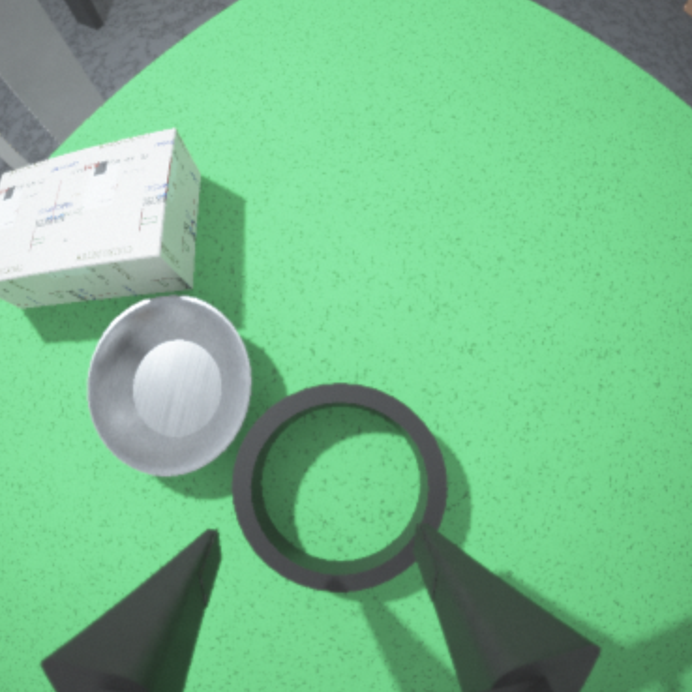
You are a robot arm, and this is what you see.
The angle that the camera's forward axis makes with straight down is 13 degrees.
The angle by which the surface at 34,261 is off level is 0 degrees.
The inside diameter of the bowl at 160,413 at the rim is 85 mm.
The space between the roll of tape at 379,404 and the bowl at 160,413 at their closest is 5 mm.
